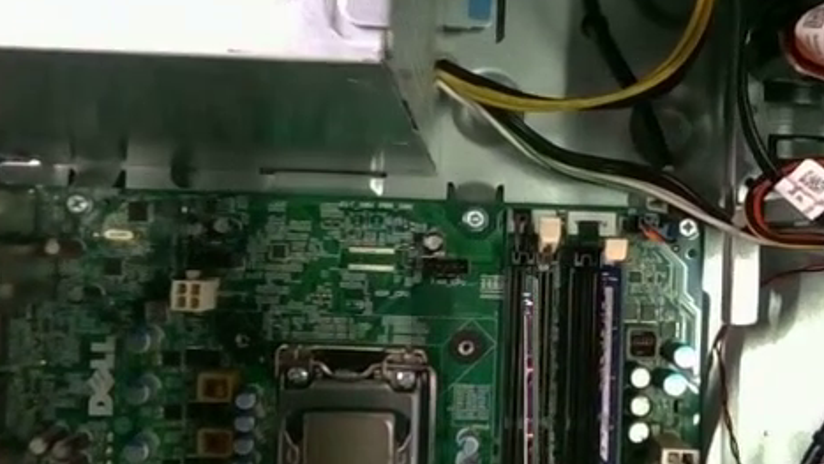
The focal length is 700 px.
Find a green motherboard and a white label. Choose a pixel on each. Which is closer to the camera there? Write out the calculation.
Green motherboard: at (267, 390), depth ≈ 23.3 cm
White label: at (810, 187), depth ≈ 16.8 cm
Comparison: 16.8 < 23.3
Closer to the camera: white label
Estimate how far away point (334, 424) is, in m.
0.229
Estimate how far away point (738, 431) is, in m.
0.253
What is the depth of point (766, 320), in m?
0.256
